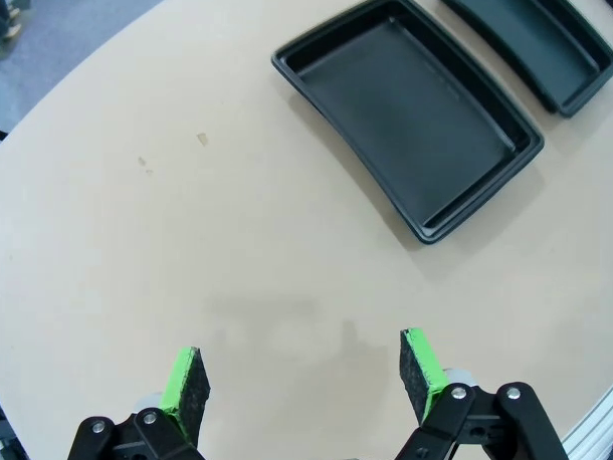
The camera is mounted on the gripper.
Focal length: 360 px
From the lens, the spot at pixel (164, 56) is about 12.3 in away.
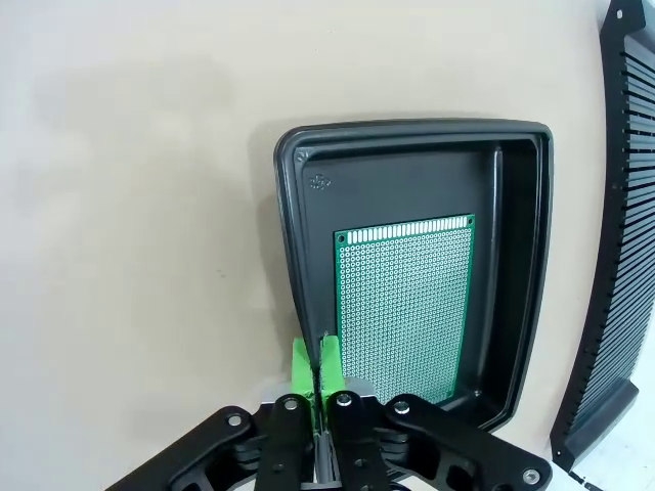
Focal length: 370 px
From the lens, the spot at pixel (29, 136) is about 3.9 in away.
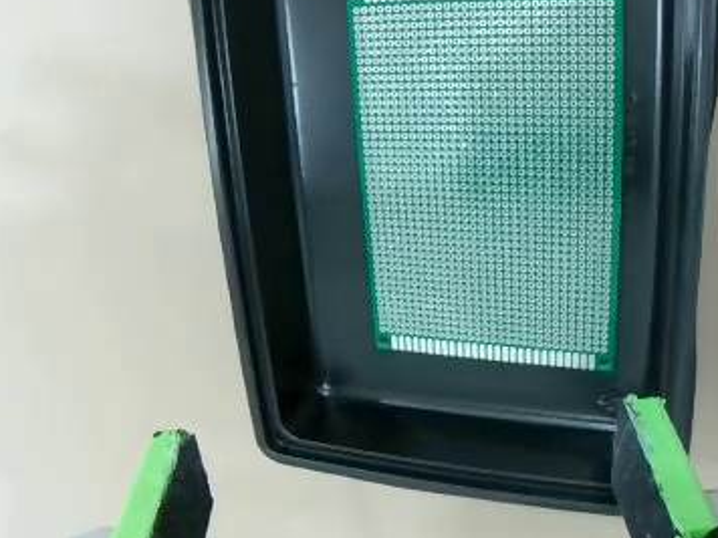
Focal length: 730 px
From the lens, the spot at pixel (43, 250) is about 11.8 in away.
